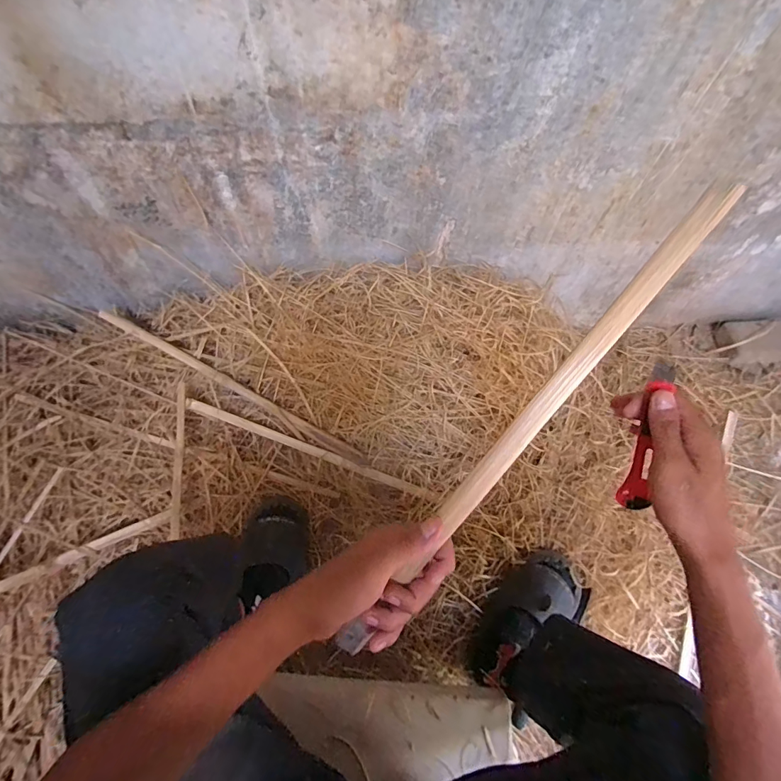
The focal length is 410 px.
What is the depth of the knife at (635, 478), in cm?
38.9
